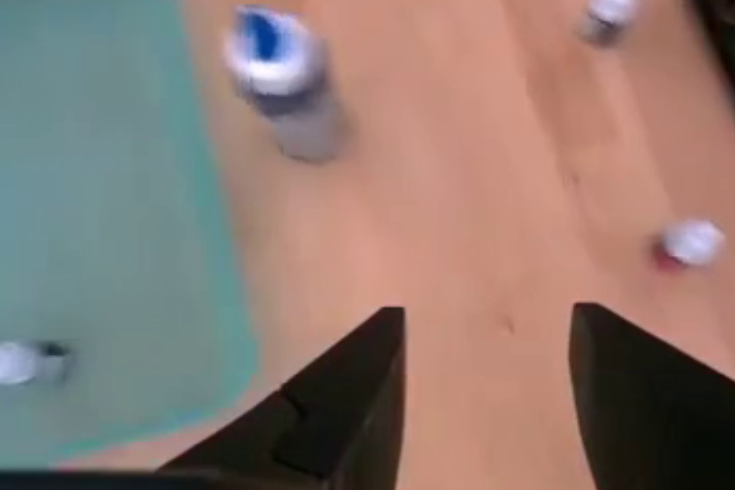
(1) In which horizontal direction in the image must the small bottle at [276, 53] be moved to line up with the gripper?
Solution: Right
(2) Is advancing the gripper 7.5in too little to take its fingertips up to the small bottle at [276, 53]? Yes or no?
Solution: No
